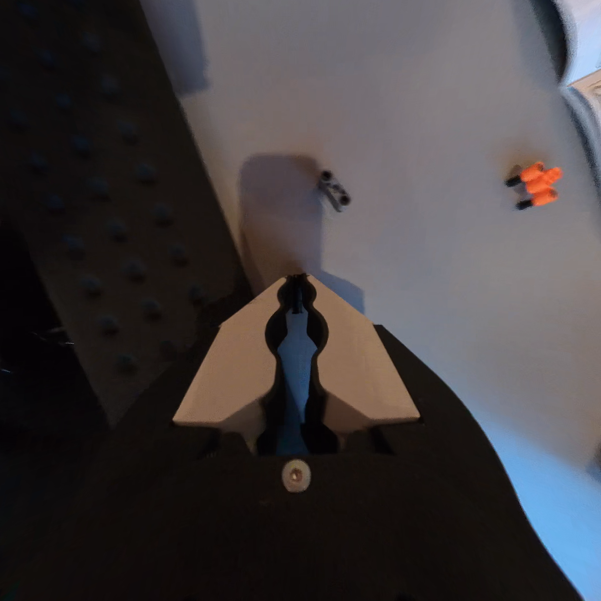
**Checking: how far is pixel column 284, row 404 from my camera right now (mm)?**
Roughly 154 millimeters from the viewpoint.

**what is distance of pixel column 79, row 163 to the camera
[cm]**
12.6 centimeters, roughly.

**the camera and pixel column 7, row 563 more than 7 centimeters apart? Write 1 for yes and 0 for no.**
1

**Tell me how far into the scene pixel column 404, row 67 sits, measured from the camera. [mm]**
Roughly 149 millimeters.

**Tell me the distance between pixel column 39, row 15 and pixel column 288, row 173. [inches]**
5.4 inches

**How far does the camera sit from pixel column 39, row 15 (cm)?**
Depth: 12.1 centimeters.

